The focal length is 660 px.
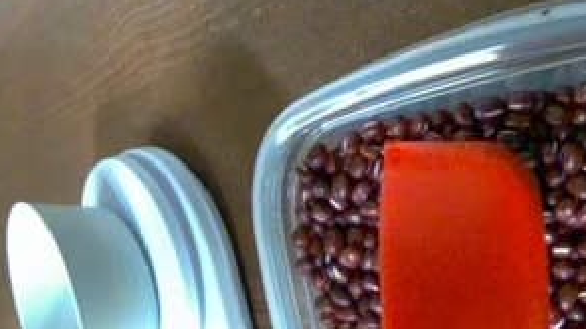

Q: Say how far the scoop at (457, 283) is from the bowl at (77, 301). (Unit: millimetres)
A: 270
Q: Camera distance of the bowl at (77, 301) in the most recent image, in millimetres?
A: 341
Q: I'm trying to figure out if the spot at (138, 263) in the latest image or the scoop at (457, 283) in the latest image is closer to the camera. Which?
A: scoop at (457, 283) in the latest image
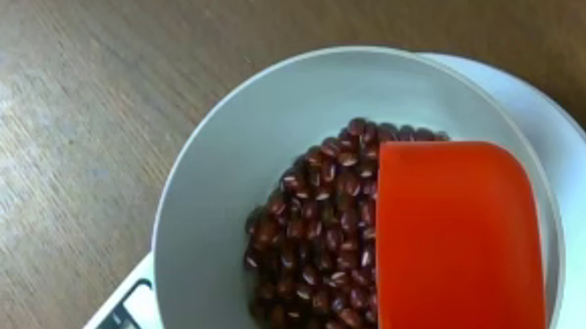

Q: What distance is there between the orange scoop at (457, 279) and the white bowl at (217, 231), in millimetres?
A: 130
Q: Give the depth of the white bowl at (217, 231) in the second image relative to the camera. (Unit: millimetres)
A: 223
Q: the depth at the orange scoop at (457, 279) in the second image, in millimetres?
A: 103
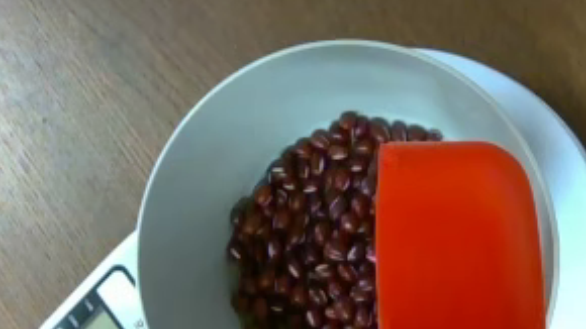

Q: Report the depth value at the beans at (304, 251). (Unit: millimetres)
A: 219
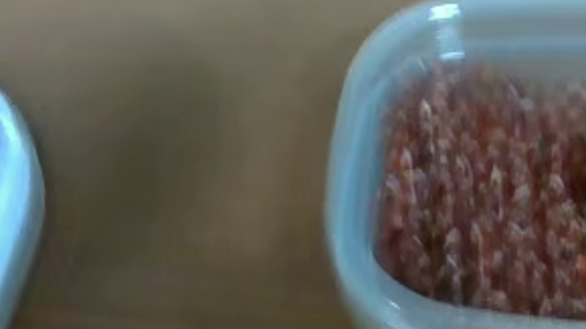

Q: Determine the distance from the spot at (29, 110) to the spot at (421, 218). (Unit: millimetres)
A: 215
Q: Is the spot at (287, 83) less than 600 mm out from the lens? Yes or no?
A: yes
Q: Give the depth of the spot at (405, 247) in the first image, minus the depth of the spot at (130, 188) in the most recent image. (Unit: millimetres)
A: -179
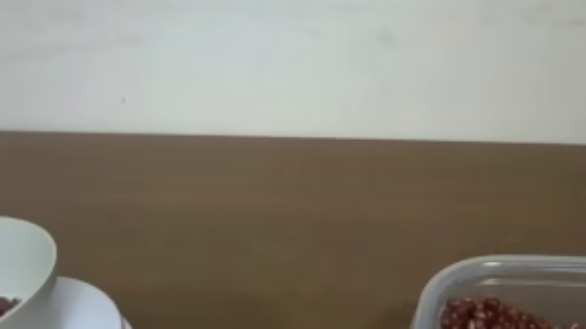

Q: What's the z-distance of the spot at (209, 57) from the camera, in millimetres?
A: 649
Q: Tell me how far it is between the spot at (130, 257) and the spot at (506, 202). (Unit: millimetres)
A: 281
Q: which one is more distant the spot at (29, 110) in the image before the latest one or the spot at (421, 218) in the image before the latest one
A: spot at (29, 110) in the image before the latest one
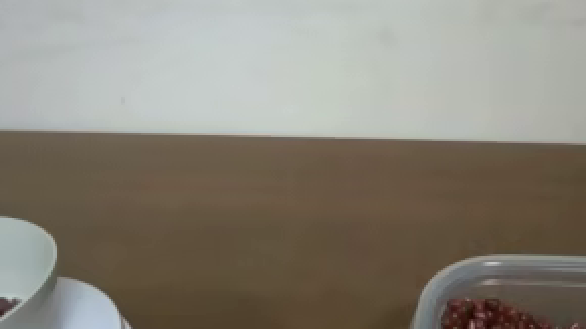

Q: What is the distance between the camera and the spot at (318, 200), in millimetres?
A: 527
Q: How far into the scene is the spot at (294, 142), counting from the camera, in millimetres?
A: 640
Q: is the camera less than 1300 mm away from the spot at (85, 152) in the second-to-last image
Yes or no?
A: yes
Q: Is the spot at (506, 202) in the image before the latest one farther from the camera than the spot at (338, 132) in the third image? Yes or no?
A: yes
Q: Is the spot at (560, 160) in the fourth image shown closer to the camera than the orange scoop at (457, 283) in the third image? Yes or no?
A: no
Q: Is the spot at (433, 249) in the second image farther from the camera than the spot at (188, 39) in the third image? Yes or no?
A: no
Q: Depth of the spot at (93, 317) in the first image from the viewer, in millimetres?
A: 347
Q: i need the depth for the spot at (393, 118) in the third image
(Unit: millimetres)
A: 219
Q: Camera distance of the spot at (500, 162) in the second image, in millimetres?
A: 114
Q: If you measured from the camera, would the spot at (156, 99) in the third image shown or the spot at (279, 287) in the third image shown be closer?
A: spot at (279, 287) in the third image shown
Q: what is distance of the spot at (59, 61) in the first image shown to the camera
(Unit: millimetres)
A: 567
